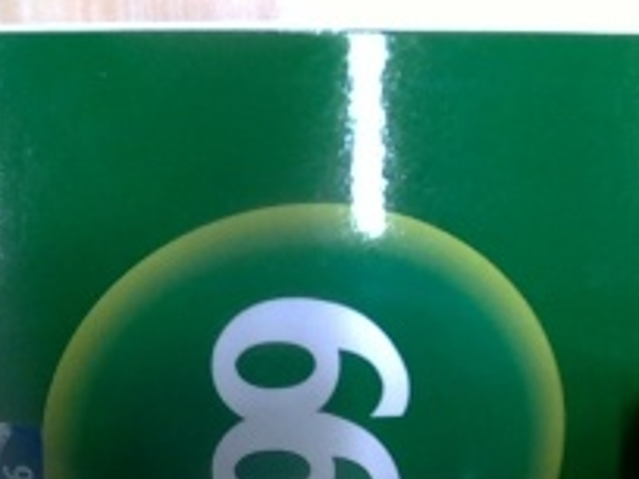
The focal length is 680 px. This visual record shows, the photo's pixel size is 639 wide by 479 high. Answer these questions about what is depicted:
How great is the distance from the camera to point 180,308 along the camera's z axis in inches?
2.69

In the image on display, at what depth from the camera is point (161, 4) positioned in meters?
0.21

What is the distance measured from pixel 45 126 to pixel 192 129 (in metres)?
0.01

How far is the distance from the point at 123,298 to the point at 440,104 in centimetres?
3.7

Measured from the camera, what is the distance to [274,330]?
0.07 meters

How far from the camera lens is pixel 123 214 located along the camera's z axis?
6.6 centimetres

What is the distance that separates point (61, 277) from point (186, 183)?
0.02 meters

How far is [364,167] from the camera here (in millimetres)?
69

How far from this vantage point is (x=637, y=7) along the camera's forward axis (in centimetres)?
23.6

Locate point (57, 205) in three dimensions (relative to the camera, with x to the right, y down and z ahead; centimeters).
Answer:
(-2.6, -0.4, 6.6)

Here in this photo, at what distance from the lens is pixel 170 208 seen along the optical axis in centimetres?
6.7

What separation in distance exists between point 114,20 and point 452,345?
6.76 inches

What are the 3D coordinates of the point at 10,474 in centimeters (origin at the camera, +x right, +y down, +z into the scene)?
(-3.4, 2.6, 7.0)

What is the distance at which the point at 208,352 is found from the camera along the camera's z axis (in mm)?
69

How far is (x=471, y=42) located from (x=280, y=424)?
42 mm

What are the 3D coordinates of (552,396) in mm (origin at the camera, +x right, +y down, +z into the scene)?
(25, 17, 76)

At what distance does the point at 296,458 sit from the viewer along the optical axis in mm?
72
